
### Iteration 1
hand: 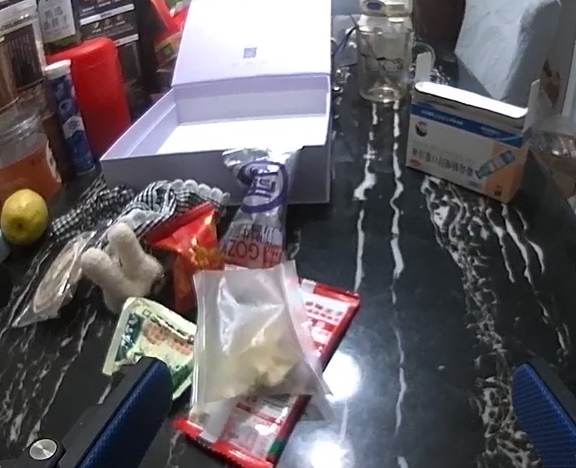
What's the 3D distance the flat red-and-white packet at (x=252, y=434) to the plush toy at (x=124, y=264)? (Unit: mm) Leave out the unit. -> 141
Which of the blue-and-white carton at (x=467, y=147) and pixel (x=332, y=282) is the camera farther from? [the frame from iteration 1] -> blue-and-white carton at (x=467, y=147)
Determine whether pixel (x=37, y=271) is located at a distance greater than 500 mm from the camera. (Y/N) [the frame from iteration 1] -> N

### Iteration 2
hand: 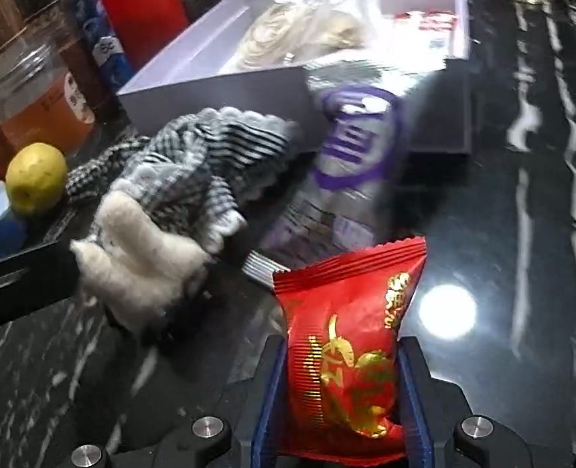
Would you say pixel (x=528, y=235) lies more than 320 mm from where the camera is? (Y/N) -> N
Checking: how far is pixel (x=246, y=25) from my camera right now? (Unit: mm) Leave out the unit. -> 391
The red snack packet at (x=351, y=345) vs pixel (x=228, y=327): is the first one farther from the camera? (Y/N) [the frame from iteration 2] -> N
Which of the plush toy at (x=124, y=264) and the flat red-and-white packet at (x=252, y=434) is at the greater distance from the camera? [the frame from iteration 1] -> plush toy

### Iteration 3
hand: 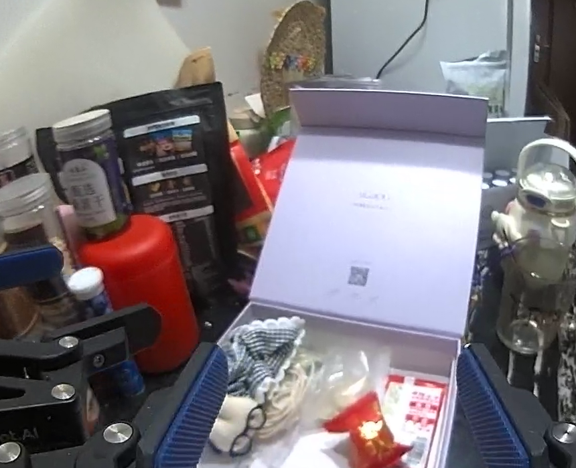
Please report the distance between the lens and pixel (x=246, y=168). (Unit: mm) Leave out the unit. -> 460
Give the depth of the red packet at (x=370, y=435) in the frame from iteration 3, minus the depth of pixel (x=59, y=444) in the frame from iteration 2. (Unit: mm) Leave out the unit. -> 128

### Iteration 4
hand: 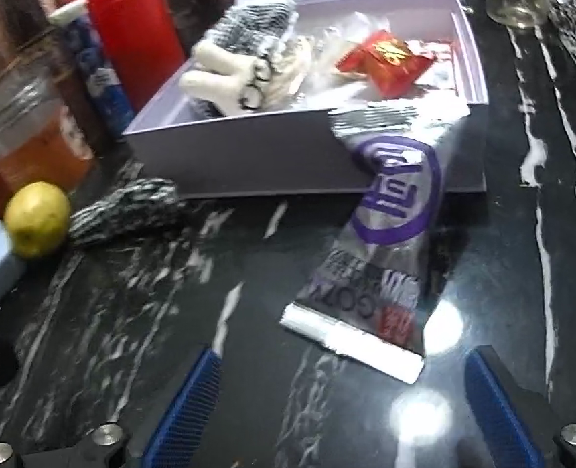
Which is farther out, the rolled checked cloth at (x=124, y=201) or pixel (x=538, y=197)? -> rolled checked cloth at (x=124, y=201)
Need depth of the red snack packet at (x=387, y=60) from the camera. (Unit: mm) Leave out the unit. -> 267
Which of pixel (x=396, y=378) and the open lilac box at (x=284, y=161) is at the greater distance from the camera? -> open lilac box at (x=284, y=161)

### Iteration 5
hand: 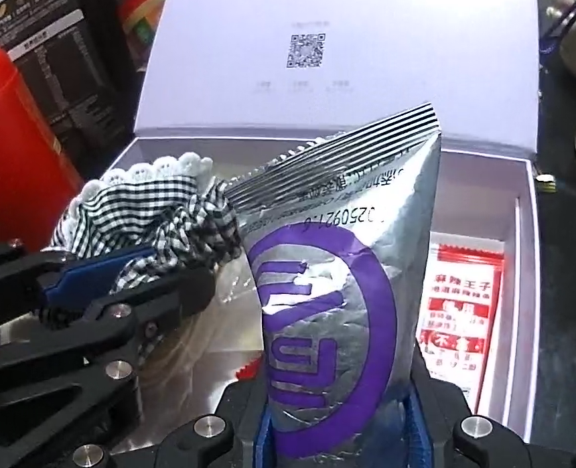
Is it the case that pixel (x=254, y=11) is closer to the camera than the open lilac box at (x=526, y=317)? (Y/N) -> N
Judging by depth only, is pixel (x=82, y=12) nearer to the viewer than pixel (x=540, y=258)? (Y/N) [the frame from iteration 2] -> N
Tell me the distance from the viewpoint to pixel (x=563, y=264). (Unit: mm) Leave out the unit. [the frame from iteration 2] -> 148
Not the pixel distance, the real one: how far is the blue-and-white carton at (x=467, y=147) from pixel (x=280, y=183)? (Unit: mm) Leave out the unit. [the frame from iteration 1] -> 183
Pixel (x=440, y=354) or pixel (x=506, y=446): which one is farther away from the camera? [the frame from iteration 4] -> pixel (x=440, y=354)
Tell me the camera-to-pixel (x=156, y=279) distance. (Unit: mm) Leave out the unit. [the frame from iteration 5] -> 142
